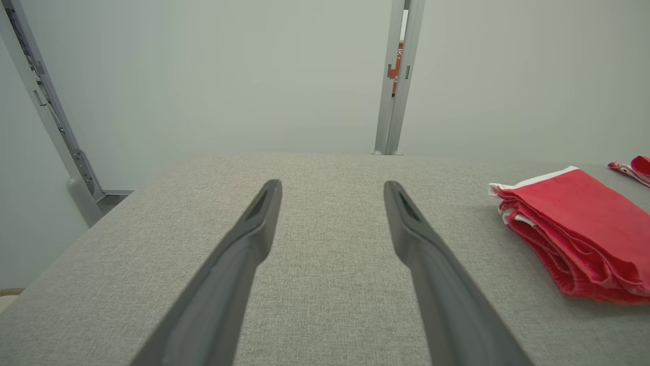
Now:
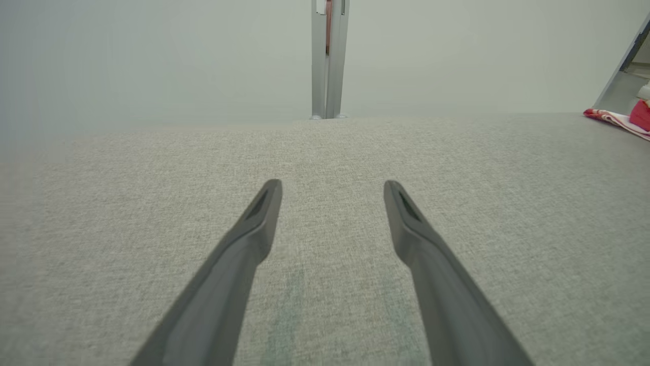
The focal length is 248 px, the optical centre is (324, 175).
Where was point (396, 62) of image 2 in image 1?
[447, 113]
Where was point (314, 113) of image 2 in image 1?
[376, 149]
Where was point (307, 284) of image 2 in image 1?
[388, 233]
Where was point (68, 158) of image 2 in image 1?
[244, 165]
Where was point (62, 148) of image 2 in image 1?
[236, 159]
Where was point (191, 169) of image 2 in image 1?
[317, 178]
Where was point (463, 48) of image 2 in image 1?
[508, 104]
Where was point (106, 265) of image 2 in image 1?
[292, 214]
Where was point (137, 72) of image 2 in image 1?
[256, 112]
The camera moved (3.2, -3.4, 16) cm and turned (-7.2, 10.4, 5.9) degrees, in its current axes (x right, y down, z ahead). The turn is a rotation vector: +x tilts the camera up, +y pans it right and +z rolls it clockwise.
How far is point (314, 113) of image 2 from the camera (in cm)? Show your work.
Same point in image 1: (376, 149)
Lens distortion: small
With the camera's turn undone = (376, 149) rotated by (7.2, -10.4, -5.9) degrees = (326, 115)
Parallax in x = 326 - 314 = 12 px
Pixels from centre = 326 - 324 = 2 px
Depth = (focal length * move right - pixels from centre * move ahead) / parallax = (248 * 3.2 - 2 * 16) / 12 = (793.6 - 32) / 12 = 761.6 / 12 = 63.5 cm
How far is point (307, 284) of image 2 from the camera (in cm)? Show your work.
Same point in image 1: (388, 233)
Lens distortion: small
With the camera's turn undone = (388, 233) rotated by (7.2, -10.4, -5.9) degrees = (345, 195)
Parallax in y = 195 - 284 = -89 px
Pixels from centre = 195 - 175 = 20 px
Depth = (focal length * move down - pixels from centre * move ahead) / parallax = (248 * (-3.4) - 20 * 16) / (-89) = (-843.2 - 320) / (-89) = -1163.2 / (-89) = 13.1 cm
